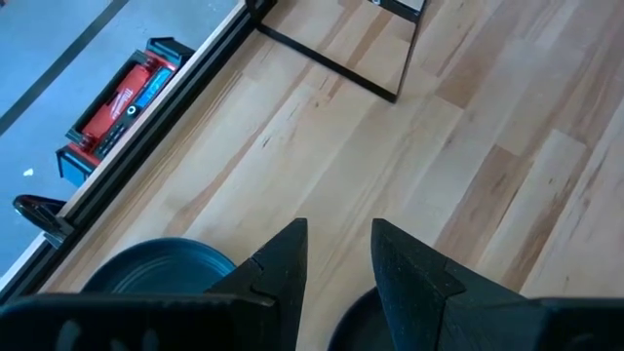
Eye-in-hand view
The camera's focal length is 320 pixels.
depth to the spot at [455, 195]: 33.1 centimetres
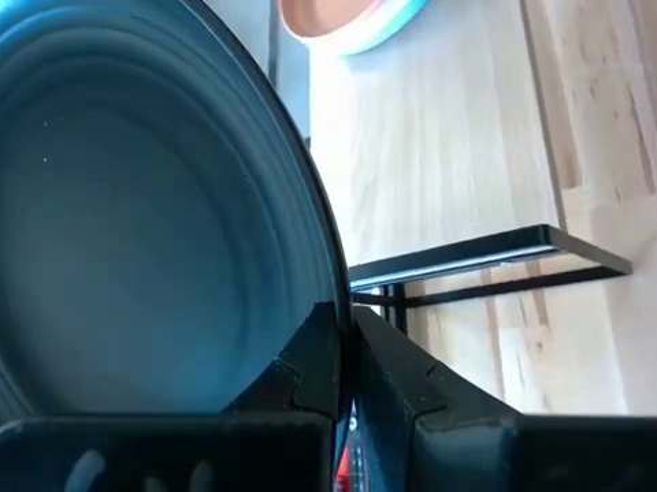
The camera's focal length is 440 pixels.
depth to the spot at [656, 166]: 34.8 centimetres
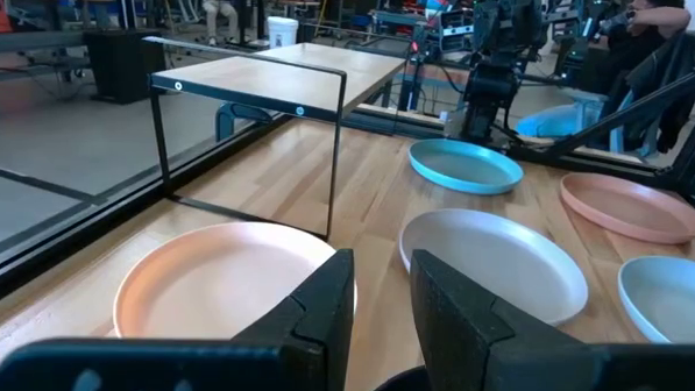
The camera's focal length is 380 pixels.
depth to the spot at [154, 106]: 39.8 centimetres
